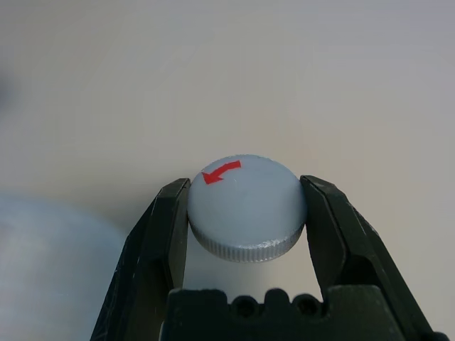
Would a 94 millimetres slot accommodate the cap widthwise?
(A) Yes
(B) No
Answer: A
